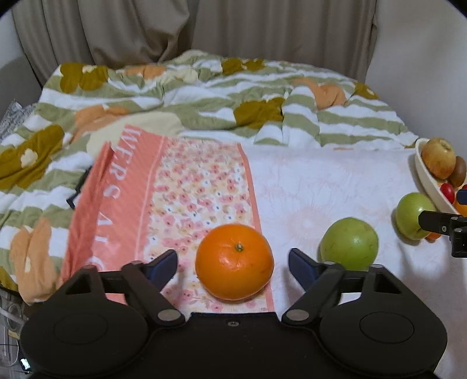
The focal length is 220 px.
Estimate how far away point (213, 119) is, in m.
0.605
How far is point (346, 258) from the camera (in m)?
0.151
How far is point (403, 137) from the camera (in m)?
0.632
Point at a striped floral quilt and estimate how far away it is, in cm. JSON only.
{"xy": [204, 95], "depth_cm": 67.2}
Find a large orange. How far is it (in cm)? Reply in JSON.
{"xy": [234, 262], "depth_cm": 14.2}
